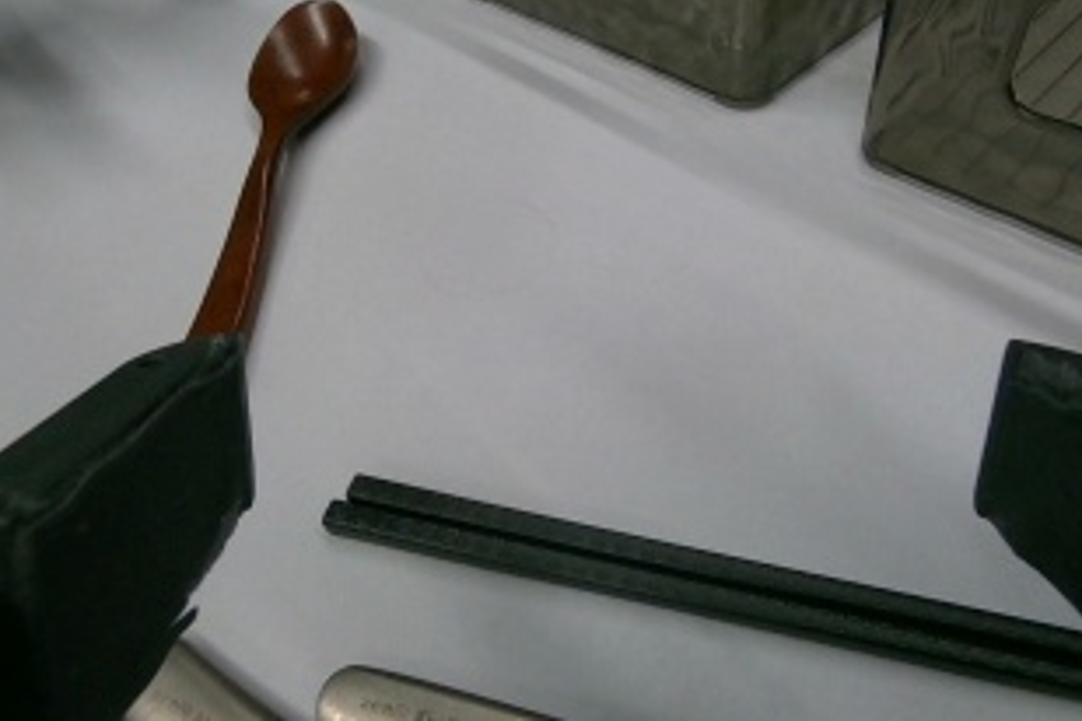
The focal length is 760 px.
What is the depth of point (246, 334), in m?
0.203
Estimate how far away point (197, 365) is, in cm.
7.5
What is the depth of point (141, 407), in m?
0.068
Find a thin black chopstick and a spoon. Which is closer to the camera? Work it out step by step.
Thin black chopstick: at (954, 638), depth: about 13.0 cm
Spoon: at (302, 75), depth: about 26.9 cm
Depths: 13.0 < 26.9
Closer to the camera: thin black chopstick
